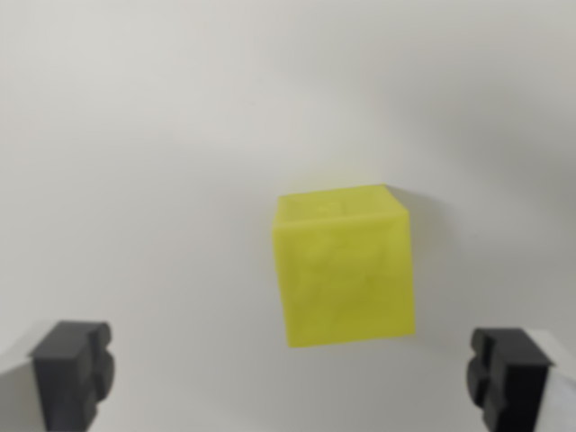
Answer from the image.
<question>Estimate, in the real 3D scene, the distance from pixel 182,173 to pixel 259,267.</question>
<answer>62 millimeters</answer>
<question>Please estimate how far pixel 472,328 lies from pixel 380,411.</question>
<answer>70 millimeters</answer>
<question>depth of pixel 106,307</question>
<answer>243 millimeters</answer>
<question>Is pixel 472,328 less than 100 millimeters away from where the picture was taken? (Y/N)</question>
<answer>N</answer>
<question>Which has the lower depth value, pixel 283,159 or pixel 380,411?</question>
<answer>pixel 283,159</answer>
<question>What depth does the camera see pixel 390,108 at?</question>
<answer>215 millimeters</answer>
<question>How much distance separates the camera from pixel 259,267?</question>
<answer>237 millimeters</answer>
